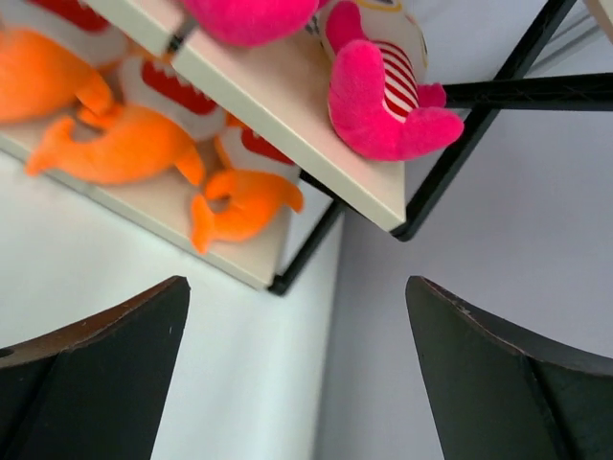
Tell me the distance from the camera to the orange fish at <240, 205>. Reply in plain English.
The depth at the orange fish at <240, 205> is 43.8 centimeters.

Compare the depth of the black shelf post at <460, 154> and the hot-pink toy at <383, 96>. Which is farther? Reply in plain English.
In terms of distance to the camera, between the black shelf post at <460, 154> and the hot-pink toy at <383, 96> the larger belongs to the black shelf post.

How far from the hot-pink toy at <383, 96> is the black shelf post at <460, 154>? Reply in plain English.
The vector from the black shelf post at <460, 154> to the hot-pink toy at <383, 96> has a length of 13.0 centimeters.

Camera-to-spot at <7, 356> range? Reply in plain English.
The photo places the spot at <7, 356> at a depth of 7.2 centimeters.

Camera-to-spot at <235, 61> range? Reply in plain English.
The range from the camera to the spot at <235, 61> is 26.5 centimeters.

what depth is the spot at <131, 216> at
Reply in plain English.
The estimated depth of the spot at <131, 216> from the camera is 40.0 centimeters.

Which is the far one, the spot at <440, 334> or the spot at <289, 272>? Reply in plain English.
Comparing how far the spot at <440, 334> and the spot at <289, 272> are from the camera, the farther is the spot at <289, 272>.

